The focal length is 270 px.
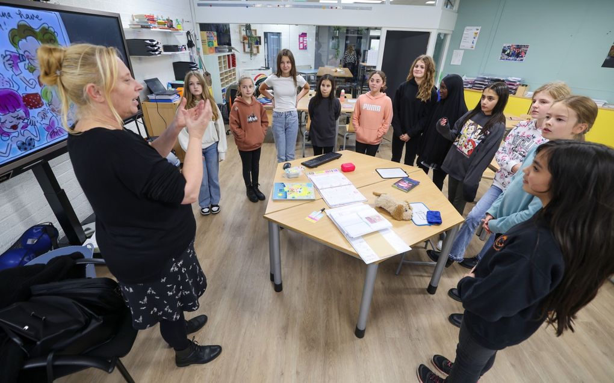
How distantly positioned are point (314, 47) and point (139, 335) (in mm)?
7910

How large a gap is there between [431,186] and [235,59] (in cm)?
613

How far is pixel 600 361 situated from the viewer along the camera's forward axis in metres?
1.69

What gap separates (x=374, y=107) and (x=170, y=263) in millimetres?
2619

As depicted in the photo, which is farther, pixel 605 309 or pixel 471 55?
pixel 471 55

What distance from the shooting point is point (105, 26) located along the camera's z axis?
2277 mm

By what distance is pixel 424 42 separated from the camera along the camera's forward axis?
5086 mm

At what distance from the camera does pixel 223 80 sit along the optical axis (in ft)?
19.4

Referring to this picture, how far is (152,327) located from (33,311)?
875 mm

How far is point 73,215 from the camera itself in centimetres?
211

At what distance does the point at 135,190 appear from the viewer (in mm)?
899

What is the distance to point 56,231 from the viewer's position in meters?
2.07

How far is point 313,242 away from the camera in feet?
8.70

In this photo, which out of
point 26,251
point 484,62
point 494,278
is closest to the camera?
point 494,278

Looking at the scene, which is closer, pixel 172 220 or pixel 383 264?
pixel 172 220

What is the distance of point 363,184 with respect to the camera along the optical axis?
2100mm

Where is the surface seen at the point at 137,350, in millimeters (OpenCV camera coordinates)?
(-1059, 997, 1660)

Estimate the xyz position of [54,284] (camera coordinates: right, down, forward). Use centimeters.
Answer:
(-113, 41, 119)

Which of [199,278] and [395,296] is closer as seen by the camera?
[199,278]

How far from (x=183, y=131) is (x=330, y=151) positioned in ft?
5.73

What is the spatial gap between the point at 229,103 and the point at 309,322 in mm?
4690

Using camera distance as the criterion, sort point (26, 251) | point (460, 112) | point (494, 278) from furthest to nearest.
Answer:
point (460, 112), point (26, 251), point (494, 278)

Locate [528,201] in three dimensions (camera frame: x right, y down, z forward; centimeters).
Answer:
(122, 6, 147)
